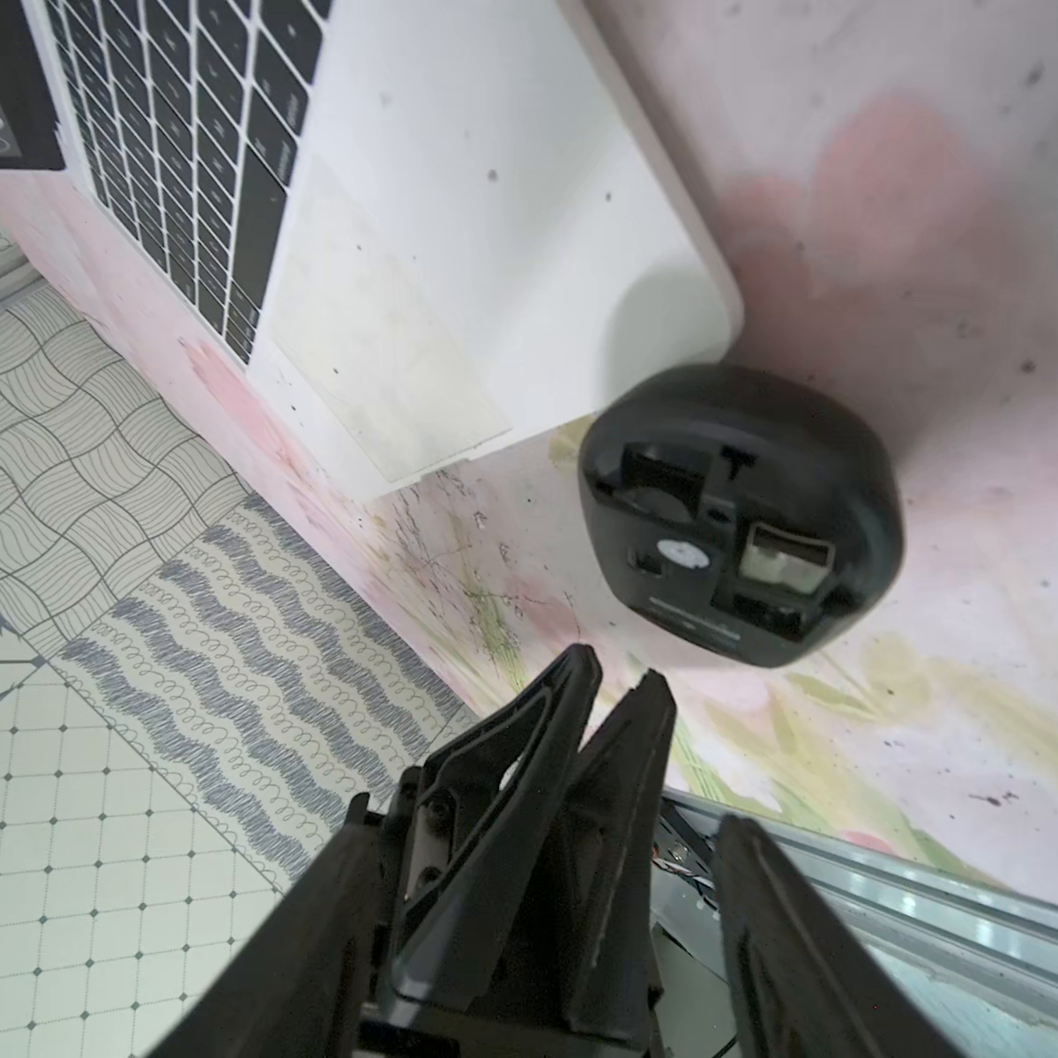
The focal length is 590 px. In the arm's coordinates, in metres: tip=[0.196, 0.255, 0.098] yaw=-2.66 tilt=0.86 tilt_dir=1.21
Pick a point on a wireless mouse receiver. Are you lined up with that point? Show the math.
Wireless mouse receiver: at (787, 555)
Going straight down, the gripper lands at: (729, 600)
Gap right in the picture ≈ 0.004 m
Gap up in the picture ≈ 0.023 m
Picture right, in the arm's axes = (cos(yaw), sin(yaw)) = (cos(-2.66), sin(-2.66)) = (-0.886, -0.463)
Picture up, in the arm's axes = (-sin(yaw), cos(yaw)) = (0.463, -0.886)
Move = gap right * picture right + gap up * picture up = 0.004 * (-0.886, -0.463) + 0.023 * (0.463, -0.886) = (0.007, -0.022) m
Target = tip + move = (0.196, 0.255) + (0.007, -0.022) = (0.203, 0.233) m
Distance to move = sqrt(0.007^2 + (-0.022)^2) = 0.023 m
Lined up (within 0.02 m)? 0.023 >= 0.02, so no
